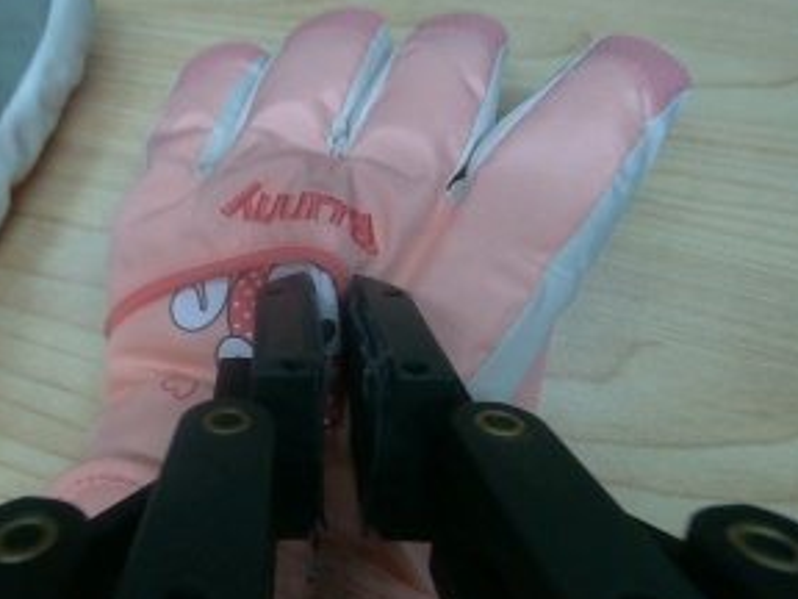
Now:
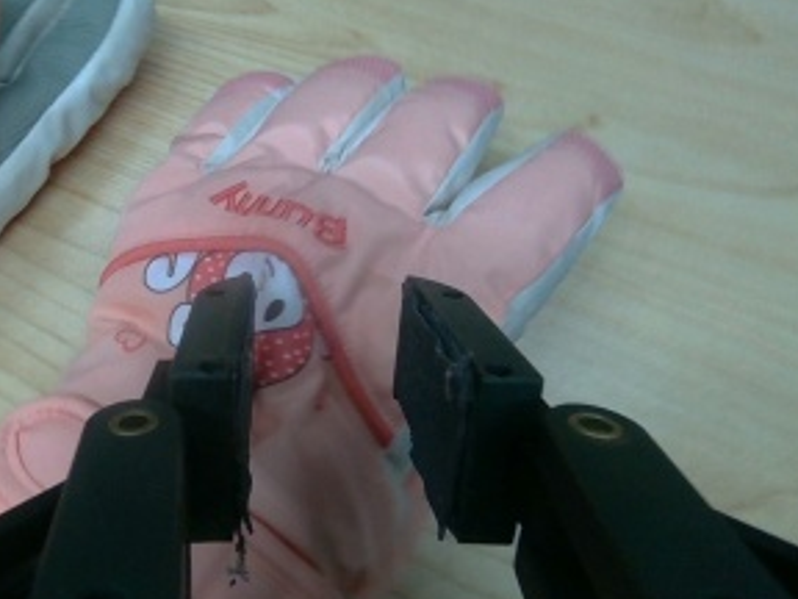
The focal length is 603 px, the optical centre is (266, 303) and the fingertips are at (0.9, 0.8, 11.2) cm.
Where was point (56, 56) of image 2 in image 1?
out of view
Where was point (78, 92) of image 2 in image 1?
[27, 102]
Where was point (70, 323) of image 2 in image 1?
[72, 367]
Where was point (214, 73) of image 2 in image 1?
[170, 55]
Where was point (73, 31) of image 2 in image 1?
[5, 32]
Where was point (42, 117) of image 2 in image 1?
out of view
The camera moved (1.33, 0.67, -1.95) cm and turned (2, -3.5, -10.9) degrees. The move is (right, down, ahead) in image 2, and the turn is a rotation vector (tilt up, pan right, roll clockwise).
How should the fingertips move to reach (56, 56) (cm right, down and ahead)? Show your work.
In image 1: out of view, so can't triangulate
Depth ≈ 16.8 cm
Right of the camera = (x − centre x) × depth / focal length = (56 − 266) × 16.8 / 603 = -5.9 cm
Down from the camera = (y − centre y) × depth / focal length = (56 − 303) × 16.8 / 603 = -6.9 cm
From the fingertips = (right, down, depth) − fingertips = (-5.9, -6.9, 16.8) − (0.9, 0.8, 11.2) = (-6.8, -7.7, 5.6) cm
Between the fingers? no
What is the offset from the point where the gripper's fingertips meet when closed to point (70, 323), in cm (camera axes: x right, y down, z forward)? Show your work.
In image 1: (72, 367)
Lens distortion: small
Corrected for the turn = (72, 367) rotated by (-2, 3.5, 10.9) degrees = (101, 353)
Disparity in x = 101 − 70 = 31 px
Pixels from centre = 101 − 266 = -165 px
Depth = (focal length × move right − pixels from centre × move ahead) / disparity = (603 × 1.33 − (-165) × (-1.95)) / 31 = (801.99 − 321.75) / 31 = 480.24 / 31 = 15.5 cm
Right of the camera = (x − centre x) × depth / focal length = (70 − 266) × 15.5 / 603 = -5.0 cm
Down from the camera = (y − centre y) × depth / focal length = (323 − 303) × 15.5 / 603 = 0.5 cm
From the fingertips = (right, down, depth) − fingertips = (-5.0, 0.5, 15.5) − (0.9, 0.8, 11.2) = (-5.9, -0.3, 4.3) cm
Between the fingers? no
